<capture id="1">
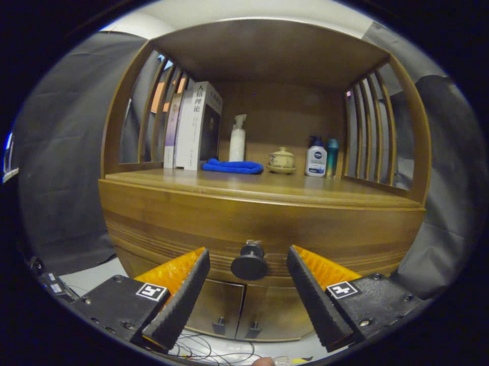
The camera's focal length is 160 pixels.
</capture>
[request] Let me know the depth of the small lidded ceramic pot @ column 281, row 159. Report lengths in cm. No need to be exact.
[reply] 43 cm.
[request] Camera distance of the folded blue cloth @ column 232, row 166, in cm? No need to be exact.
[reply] Looks like 38 cm.
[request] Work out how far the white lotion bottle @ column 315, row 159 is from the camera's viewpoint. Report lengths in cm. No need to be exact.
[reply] It's roughly 46 cm from the lens.
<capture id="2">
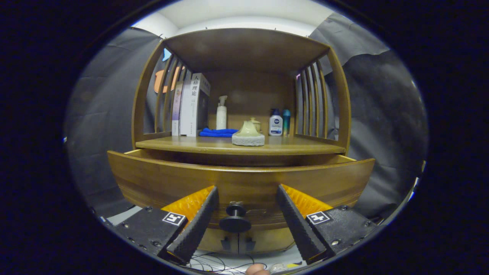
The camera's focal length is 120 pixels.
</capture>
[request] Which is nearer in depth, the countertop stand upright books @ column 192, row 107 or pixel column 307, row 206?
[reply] The closer one is pixel column 307, row 206.
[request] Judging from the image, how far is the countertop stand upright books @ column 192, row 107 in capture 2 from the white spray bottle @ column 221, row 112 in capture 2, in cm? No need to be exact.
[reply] It comes to 15 cm.
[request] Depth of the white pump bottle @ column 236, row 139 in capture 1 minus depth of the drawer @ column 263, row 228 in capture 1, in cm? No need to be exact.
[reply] Depth difference is 30 cm.
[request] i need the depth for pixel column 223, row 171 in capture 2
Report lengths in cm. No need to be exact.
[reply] Estimated at 14 cm.
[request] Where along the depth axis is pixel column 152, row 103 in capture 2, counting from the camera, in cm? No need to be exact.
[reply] That's 75 cm.
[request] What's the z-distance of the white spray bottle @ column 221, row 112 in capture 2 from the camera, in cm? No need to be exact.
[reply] Approximately 51 cm.
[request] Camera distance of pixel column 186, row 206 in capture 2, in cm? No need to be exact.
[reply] That's 9 cm.
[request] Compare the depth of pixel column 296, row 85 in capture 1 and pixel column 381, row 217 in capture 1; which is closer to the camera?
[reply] Pixel column 381, row 217 in capture 1, it seems.
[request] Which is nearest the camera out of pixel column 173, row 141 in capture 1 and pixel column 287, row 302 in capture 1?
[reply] Pretty sure it's pixel column 287, row 302 in capture 1.
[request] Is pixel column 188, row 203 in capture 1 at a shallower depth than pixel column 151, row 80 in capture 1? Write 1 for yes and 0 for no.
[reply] 1
